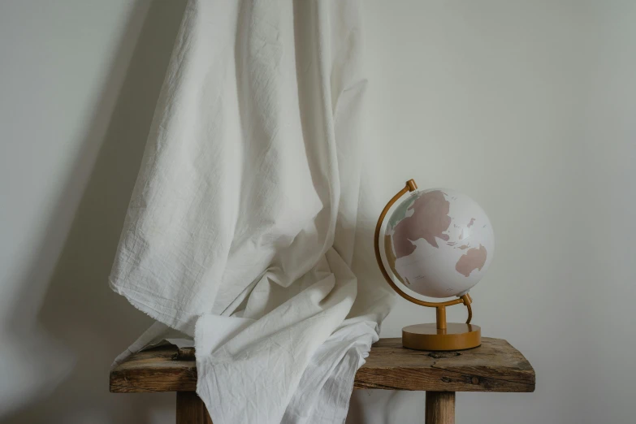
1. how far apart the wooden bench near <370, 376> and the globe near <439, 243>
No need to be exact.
1 ft
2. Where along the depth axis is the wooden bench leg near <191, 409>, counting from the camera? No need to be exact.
4 ft
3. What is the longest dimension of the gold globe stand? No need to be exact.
1 ft
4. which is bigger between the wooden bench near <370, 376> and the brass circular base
the wooden bench
